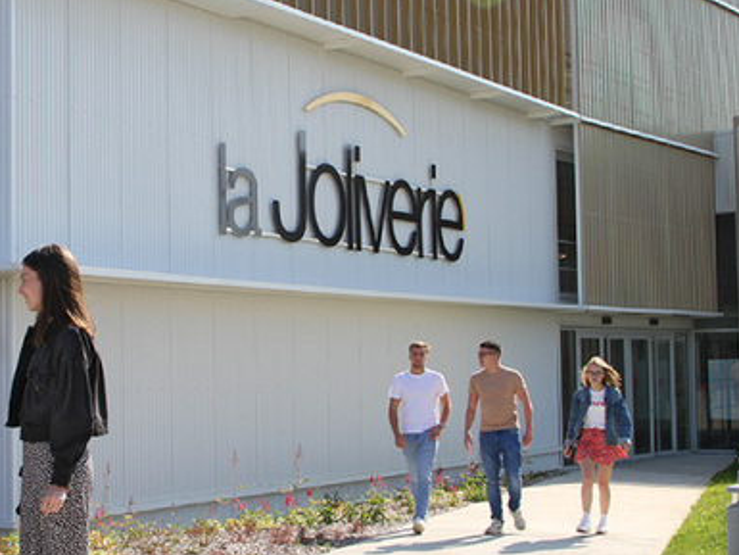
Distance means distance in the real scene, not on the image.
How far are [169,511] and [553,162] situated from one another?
1215cm

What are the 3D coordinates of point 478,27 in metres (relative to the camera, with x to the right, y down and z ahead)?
(1.73, -3.98, 21.28)

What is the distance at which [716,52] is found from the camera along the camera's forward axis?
2943cm

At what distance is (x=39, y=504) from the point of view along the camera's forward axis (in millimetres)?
5991

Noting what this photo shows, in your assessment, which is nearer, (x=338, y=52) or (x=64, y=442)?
(x=64, y=442)

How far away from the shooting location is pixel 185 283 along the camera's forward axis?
14.8 metres

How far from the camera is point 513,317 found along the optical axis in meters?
23.0

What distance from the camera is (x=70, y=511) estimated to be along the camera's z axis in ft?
19.9

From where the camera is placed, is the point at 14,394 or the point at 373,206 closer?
the point at 14,394

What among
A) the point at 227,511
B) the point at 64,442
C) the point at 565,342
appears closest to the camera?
the point at 64,442

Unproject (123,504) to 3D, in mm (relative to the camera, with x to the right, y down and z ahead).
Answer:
(-2654, 2451, 13886)

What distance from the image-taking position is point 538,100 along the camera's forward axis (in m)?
22.6

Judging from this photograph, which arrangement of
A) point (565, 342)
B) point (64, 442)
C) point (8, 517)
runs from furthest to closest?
1. point (565, 342)
2. point (8, 517)
3. point (64, 442)

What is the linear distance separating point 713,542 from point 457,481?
27.3ft

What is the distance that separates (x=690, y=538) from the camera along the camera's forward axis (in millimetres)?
12117

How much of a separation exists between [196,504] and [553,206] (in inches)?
450

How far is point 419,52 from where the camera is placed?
766 inches

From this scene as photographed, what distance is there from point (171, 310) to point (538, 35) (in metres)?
10.7

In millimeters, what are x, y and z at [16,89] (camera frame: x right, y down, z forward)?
(-3575, -1911, 13053)

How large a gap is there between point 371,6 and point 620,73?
889cm

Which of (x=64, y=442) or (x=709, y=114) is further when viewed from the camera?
(x=709, y=114)

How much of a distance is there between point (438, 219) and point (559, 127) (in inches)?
205

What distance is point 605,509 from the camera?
12.9m
